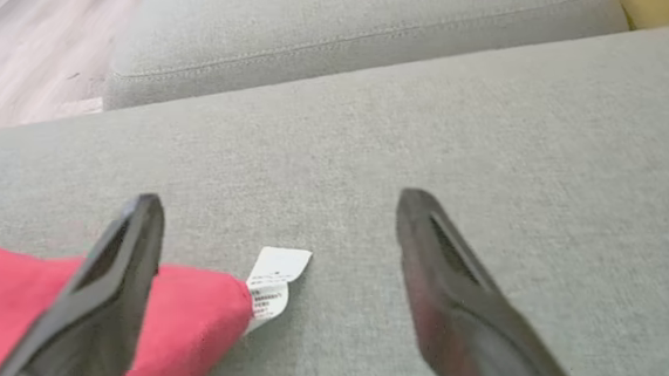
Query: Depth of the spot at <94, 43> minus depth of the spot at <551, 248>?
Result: 51.8 inches
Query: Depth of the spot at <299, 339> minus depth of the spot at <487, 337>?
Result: 6.3 inches
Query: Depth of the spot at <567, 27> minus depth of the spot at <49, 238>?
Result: 10.0 inches
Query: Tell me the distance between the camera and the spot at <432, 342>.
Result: 3.6 inches
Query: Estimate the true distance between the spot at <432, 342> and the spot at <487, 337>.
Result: 0.5 inches
